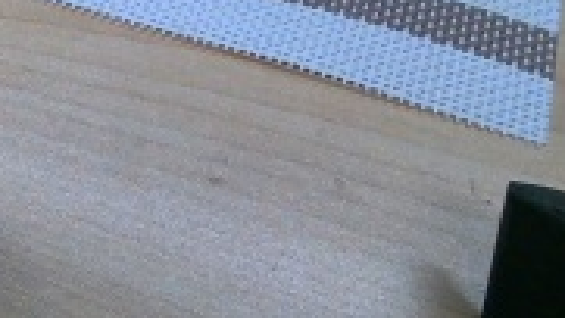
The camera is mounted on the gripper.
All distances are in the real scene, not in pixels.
Distance (point (151, 45), point (32, 188)) - 0.036 m
point (151, 45) range from camera - 0.125 m
line length point (160, 269) to point (404, 303) - 0.038 m
point (235, 185) camera range - 0.114 m
point (160, 269) camera range - 0.105 m
measured distance point (235, 185) to point (167, 173) - 0.012 m
